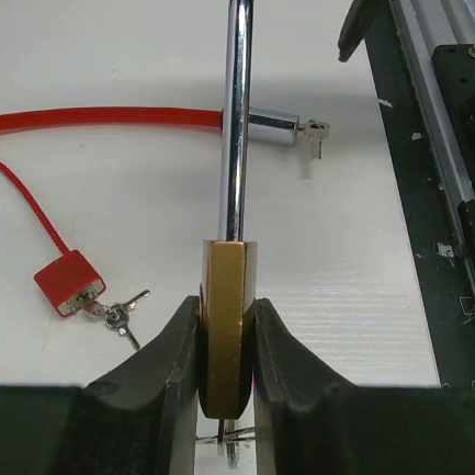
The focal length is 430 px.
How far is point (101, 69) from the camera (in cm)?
39.7
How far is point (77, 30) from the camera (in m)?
0.43
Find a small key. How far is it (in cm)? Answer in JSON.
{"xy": [316, 131], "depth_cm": 31.9}
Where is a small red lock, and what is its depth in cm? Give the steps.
Pixel: (70, 282)
Edge pixels: (54, 260), (85, 303)
Apparent span = sqrt((85 - 54)^2 + (303 - 260)^2) = 53 px
Real span: about 3.4 cm
Depth = focal length * real span / apparent span = 430 * 3.4 / 53 = 27.6 cm
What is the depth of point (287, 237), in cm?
29.6
